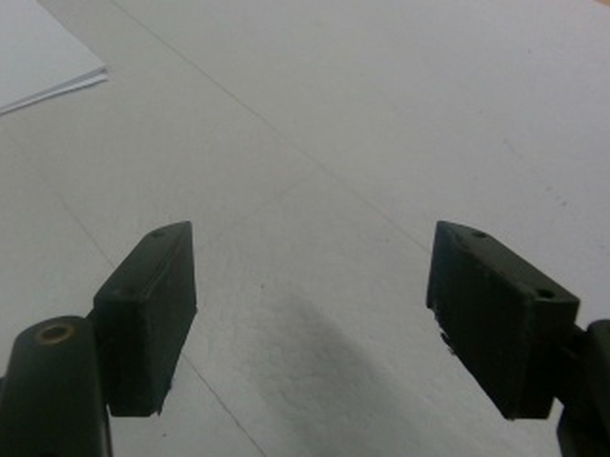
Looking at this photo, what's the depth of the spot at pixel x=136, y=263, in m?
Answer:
Maybe 0.076 m.
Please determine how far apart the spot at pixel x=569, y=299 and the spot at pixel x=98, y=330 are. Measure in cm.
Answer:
7.6 cm or so.
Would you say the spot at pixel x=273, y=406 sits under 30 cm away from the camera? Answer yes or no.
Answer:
Yes
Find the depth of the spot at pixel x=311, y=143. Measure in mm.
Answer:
About 188 mm.
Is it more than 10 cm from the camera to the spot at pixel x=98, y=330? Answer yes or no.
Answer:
No
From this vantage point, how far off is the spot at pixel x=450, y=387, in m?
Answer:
Roughly 0.133 m from the viewpoint.
